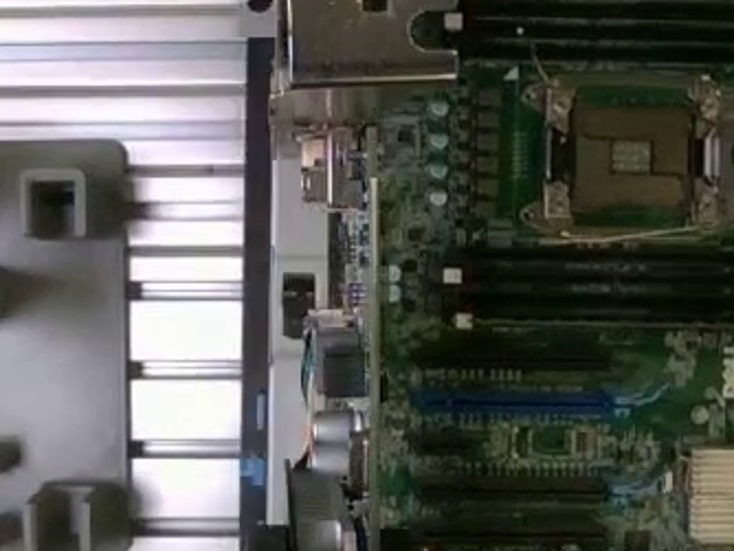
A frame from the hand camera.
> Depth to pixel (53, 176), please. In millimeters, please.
Approx. 378 mm.
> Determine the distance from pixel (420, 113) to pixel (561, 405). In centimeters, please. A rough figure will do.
Approx. 15 cm.
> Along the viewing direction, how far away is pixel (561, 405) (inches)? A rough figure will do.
Approx. 16 in.
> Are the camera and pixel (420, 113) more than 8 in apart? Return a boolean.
True
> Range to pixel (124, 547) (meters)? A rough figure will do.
Approx. 0.41 m.
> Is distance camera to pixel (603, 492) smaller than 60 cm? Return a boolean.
True
